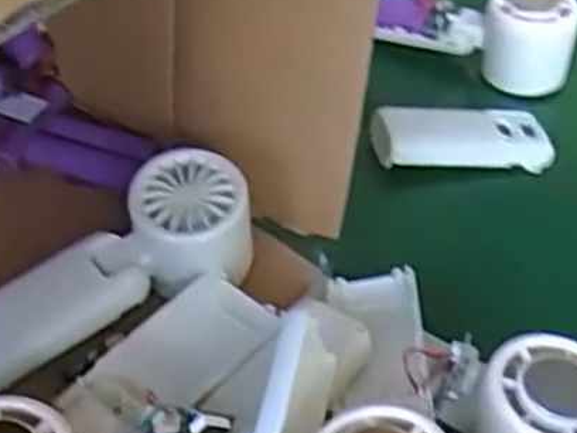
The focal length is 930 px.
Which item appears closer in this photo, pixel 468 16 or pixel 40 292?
pixel 40 292

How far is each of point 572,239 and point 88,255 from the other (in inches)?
14.98

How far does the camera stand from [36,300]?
16.27 inches

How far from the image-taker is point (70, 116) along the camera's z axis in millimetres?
516

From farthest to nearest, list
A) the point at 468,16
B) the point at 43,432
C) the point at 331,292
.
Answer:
the point at 468,16 → the point at 331,292 → the point at 43,432

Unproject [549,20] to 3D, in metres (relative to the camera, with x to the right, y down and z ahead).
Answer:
(0.163, -0.123, 0.590)

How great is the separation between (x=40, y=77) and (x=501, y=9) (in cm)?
29.2

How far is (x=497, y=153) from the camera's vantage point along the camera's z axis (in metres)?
0.560

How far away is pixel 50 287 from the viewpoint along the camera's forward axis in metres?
0.416

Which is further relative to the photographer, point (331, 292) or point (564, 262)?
point (564, 262)

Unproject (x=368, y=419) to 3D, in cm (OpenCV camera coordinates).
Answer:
(3.0, 7.6, 35.8)

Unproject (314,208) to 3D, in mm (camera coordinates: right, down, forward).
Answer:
(13, -4, 473)

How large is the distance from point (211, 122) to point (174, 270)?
0.091 meters

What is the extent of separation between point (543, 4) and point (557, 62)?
0.126 ft

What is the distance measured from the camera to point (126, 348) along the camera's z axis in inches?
15.76

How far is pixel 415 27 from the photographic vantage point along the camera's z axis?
2.055 ft

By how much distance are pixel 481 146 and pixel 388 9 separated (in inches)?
5.10

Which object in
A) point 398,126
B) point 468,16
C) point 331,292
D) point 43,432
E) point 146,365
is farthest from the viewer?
point 468,16

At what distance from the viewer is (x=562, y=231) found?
0.672 m

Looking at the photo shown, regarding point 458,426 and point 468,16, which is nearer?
point 458,426

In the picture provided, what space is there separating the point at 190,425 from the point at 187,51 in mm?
198

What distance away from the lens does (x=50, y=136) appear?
508mm

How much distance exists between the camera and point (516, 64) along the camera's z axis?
602 mm
